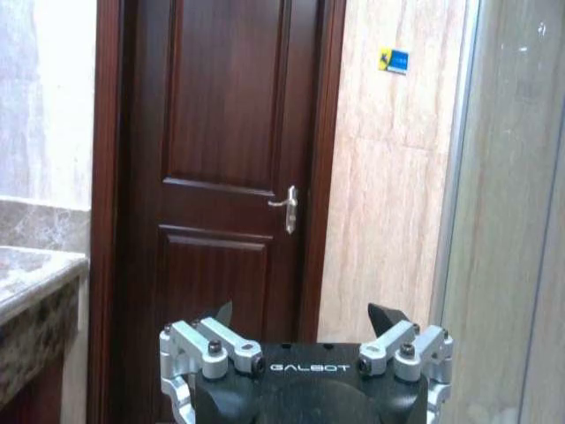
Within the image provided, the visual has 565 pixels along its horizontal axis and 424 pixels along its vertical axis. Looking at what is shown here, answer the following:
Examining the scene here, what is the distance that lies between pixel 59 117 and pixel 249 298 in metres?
0.82

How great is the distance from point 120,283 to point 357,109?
3.385 feet

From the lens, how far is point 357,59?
3.639 feet

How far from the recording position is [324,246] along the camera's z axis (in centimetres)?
110.0

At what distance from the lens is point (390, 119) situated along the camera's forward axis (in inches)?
45.16

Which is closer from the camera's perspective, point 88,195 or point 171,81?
point 88,195

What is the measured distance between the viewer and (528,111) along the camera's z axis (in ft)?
3.06

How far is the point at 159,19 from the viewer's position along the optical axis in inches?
41.86

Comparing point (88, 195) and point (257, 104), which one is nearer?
point (88, 195)

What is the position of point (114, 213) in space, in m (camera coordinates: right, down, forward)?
(-0.602, -0.004, 0.992)

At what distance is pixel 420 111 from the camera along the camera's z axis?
1.17 meters

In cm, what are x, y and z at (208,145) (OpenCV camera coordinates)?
(-30.8, -20.6, 112.7)

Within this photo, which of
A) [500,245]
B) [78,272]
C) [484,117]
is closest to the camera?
[78,272]

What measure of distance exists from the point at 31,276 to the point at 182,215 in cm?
47.0

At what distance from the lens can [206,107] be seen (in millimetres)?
1116

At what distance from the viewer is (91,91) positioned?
0.96 m

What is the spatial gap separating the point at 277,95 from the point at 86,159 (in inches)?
27.95

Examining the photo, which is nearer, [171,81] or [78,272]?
[78,272]

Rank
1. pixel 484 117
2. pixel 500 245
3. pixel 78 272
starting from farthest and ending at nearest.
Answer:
pixel 484 117 → pixel 500 245 → pixel 78 272

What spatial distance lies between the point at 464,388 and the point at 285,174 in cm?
92.1

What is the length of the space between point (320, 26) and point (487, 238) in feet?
2.85

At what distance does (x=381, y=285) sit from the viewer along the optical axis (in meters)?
1.18

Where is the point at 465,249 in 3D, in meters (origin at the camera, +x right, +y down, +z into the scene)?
(0.713, 0.104, 1.139)
